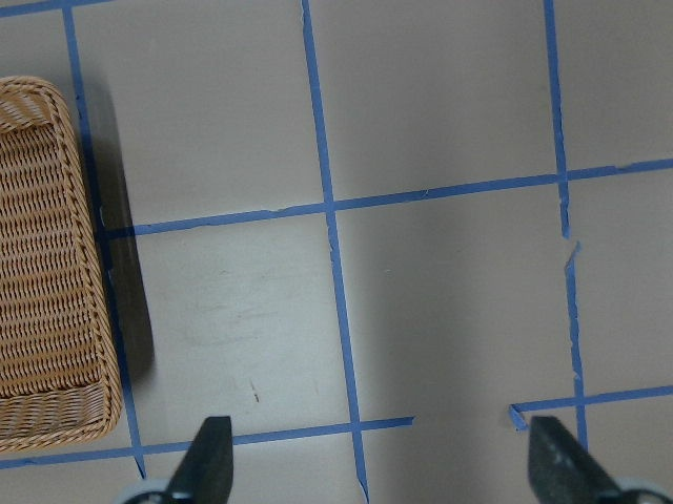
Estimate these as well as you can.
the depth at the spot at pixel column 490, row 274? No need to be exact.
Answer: 508 millimeters
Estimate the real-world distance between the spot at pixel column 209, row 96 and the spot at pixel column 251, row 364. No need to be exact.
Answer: 283 millimeters
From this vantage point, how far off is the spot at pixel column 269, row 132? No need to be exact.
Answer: 498 millimeters
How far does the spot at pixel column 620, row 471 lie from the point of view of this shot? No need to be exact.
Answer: 526 millimeters
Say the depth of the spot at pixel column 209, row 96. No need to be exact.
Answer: 495 millimeters
